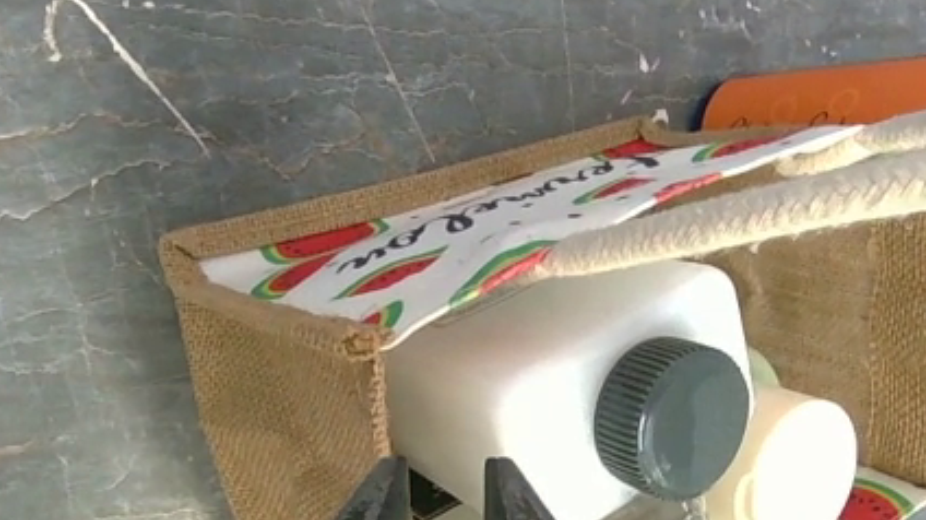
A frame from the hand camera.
In this image, is the grey ribbed cap at x=673, y=400 narrower than 8 cm? Reply YES or NO.

YES

What's the camera's distance to the grey ribbed cap at x=673, y=400 in cm? Round it.

18 cm

Straight-line distance, the grey ribbed cap at x=673, y=400 to the canvas bag at x=844, y=306 in cm? Round it.

18 cm

